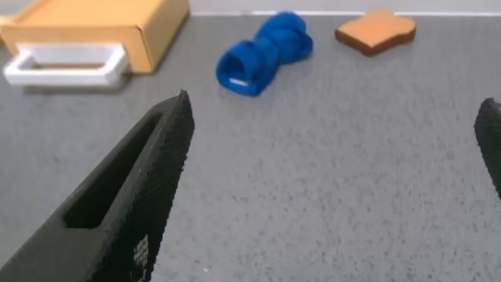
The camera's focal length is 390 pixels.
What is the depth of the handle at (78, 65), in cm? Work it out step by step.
Actual size ≈ 15.6 cm
Endpoints: (5, 65), (127, 65)
Size in pixels = 127 − 5 = 122 px
Depth = focal length × actual size ÷ size in pixels = 390 × 15.6 ÷ 122 = 49.9 cm
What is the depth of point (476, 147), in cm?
44.3
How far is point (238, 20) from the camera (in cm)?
69.7
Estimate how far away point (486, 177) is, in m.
0.41
